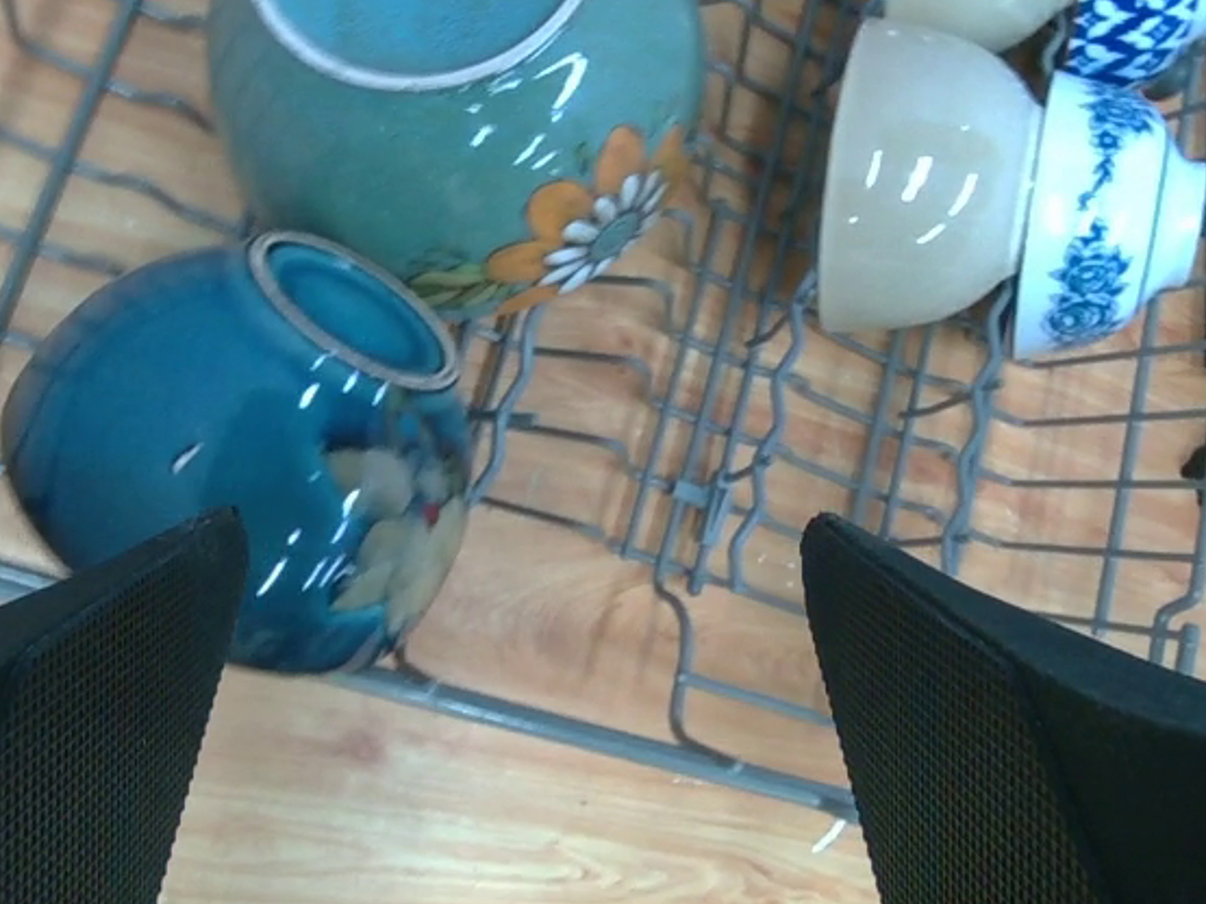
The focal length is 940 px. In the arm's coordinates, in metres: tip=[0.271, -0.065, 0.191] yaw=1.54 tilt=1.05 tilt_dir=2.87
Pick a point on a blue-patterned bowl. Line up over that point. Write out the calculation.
Blue-patterned bowl: pixel (1117, 190)
Spot straight below the gripper: (400, 526)
Error right in the image ≈ 0.263 m
Error up in the image ≈ 0.125 m
Image right, in the arm's axes = (cos(yaw), sin(yaw)) = (cos(1.54), sin(1.54)) = (0.031, 1.000)
Image up, in the arm's axes = (-sin(yaw), cos(yaw)) = (-1.000, 0.031)
Move = error right × image right + error up × image up = 0.263 × (0.031, 1.000) + 0.125 × (-1.000, 0.031) = (-0.117, 0.267) m
New position = tip + move = (0.271, -0.065) + (-0.117, 0.267) = (0.154, 0.202) m
Length of the move = √((-0.117)² + 0.267²) = 0.292 m
Lined up already (within 0.02 m)? 0.292 ≥ 0.02, so no
